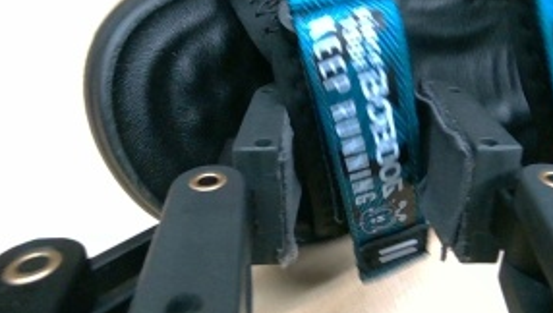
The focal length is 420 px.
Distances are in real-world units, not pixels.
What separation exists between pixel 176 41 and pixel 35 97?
96 millimetres

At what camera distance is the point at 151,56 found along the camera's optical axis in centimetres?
10.1

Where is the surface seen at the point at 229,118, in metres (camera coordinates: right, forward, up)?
(-0.012, 0.112, 0.010)

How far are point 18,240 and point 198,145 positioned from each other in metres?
0.077

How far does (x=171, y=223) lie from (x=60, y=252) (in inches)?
0.61

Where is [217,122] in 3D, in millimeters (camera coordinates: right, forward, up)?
(-15, 111, 9)

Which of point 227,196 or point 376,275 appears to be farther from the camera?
point 376,275

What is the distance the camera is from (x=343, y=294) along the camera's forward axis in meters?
0.137

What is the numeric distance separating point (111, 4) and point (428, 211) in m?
0.165

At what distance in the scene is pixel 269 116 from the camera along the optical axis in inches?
3.60

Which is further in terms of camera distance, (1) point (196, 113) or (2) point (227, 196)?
(1) point (196, 113)

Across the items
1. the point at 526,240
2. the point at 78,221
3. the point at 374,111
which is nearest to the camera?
the point at 526,240

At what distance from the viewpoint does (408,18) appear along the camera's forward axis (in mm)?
105

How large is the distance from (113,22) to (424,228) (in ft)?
0.293

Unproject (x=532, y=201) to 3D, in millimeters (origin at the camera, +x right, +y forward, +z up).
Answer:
(42, 65, -8)

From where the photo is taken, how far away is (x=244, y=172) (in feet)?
0.265

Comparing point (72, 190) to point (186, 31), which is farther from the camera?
point (72, 190)

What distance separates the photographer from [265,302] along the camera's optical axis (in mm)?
137

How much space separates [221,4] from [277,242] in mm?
57

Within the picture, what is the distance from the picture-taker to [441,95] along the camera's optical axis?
0.094m

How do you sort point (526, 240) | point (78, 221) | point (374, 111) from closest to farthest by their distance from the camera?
1. point (526, 240)
2. point (374, 111)
3. point (78, 221)

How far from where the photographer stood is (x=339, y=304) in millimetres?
136

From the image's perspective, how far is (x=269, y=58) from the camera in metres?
0.100
